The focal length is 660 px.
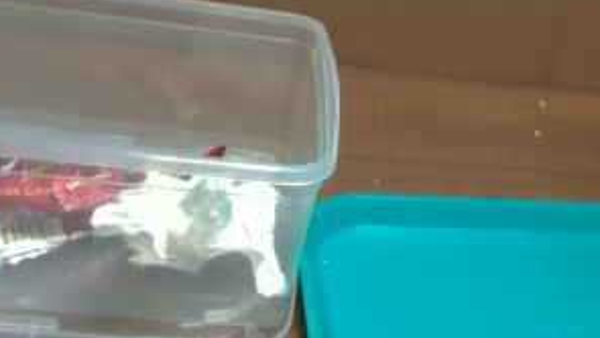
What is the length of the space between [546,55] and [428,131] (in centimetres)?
18.5

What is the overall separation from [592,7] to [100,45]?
17.64 inches

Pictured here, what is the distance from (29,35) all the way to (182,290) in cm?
20.4

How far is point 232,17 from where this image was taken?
0.398m

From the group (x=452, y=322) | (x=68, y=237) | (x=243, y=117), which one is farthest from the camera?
(x=243, y=117)

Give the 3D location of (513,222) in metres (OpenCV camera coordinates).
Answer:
(0.140, 0.035, 0.424)

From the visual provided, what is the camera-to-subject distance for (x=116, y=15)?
1.310ft

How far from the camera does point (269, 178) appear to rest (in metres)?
0.259

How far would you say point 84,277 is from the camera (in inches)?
11.55

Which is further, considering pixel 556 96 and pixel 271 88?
pixel 556 96

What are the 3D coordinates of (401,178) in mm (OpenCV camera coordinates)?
(73, 6, 466)

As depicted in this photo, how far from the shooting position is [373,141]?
1.655ft

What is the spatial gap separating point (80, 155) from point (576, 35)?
52.0cm

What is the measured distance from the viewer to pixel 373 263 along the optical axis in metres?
0.378

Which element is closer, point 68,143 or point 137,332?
point 68,143

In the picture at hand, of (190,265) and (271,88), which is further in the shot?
(271,88)

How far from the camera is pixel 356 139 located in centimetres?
50.5

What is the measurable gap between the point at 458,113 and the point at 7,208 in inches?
15.60

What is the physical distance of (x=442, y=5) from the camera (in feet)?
1.948

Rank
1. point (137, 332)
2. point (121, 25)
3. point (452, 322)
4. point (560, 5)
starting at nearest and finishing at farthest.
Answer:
point (137, 332) < point (452, 322) < point (121, 25) < point (560, 5)

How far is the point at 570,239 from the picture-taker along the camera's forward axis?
425 millimetres

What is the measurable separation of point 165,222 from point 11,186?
0.200 feet

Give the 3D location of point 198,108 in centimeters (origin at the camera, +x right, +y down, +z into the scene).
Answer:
(-6.5, -3.9, 43.5)
